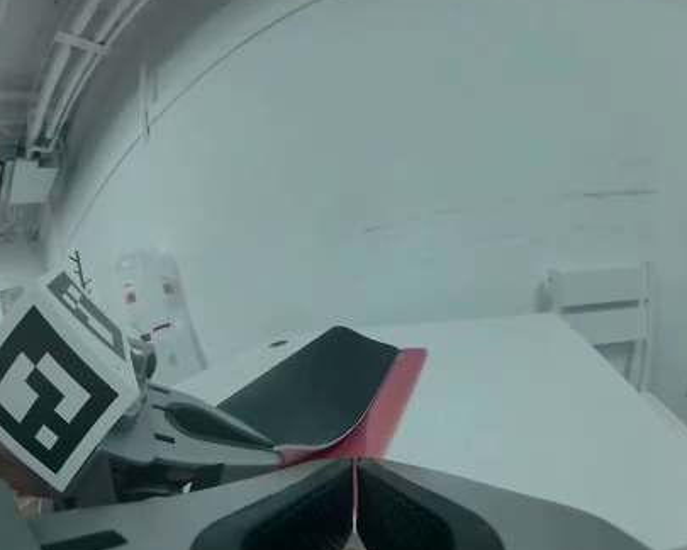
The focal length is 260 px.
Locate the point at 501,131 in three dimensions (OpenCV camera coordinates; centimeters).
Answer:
(47.8, -47.0, 70.3)

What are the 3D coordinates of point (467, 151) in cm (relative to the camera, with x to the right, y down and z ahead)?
(38.0, -40.2, 75.1)

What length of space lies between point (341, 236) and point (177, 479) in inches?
34.60

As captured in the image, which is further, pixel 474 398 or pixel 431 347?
pixel 431 347

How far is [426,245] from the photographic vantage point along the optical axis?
823 mm

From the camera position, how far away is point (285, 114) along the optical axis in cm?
99.9

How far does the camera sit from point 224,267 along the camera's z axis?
3.901ft

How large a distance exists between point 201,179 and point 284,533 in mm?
1469

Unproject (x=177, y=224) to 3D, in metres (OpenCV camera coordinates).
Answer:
(-0.909, -0.302, 1.319)

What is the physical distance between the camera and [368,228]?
0.899 metres

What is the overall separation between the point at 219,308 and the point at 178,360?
396mm

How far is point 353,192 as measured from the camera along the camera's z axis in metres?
0.912

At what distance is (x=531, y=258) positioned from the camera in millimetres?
687

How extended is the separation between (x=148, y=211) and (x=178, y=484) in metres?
1.831

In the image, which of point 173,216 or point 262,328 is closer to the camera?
point 262,328

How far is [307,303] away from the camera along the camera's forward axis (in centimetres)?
101.9

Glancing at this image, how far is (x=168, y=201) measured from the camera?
4.394 ft

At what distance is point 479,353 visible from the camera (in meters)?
0.403

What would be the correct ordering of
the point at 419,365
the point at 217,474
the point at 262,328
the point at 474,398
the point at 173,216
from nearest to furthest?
the point at 217,474, the point at 474,398, the point at 419,365, the point at 262,328, the point at 173,216

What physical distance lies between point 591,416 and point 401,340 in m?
0.433

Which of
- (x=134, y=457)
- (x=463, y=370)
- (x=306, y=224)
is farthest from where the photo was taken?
(x=306, y=224)

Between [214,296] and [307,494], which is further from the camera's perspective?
[214,296]

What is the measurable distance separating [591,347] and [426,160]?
707 mm
